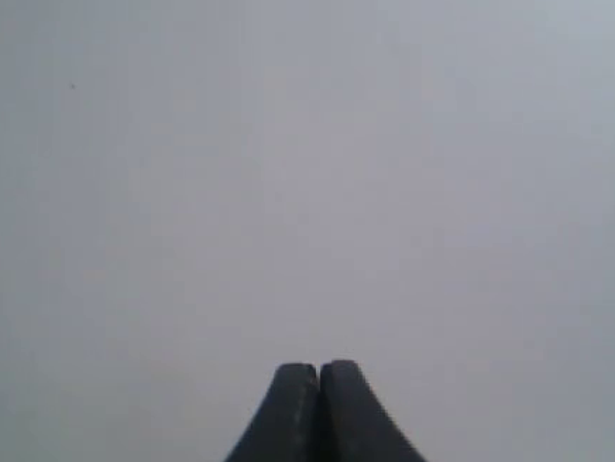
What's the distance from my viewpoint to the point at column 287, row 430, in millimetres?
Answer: Around 92 millimetres
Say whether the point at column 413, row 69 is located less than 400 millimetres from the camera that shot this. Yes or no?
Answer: No
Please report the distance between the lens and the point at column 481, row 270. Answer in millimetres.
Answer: Around 674 millimetres
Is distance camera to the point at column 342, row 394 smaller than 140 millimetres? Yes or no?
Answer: Yes
